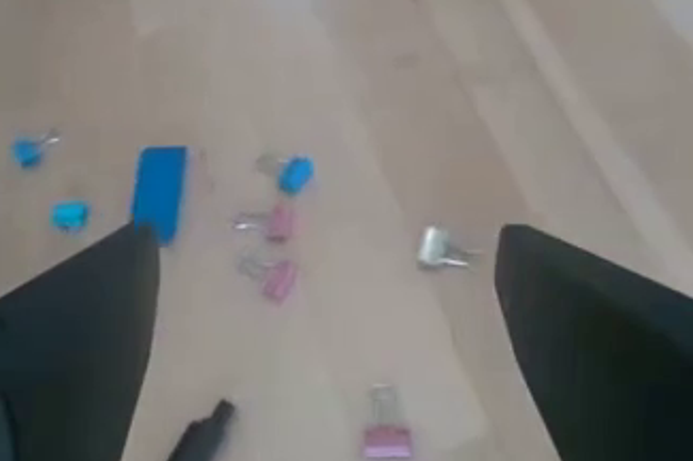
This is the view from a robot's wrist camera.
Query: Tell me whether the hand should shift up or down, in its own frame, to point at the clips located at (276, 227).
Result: Move down.
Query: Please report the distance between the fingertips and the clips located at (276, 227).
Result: I estimate 7.4 inches.
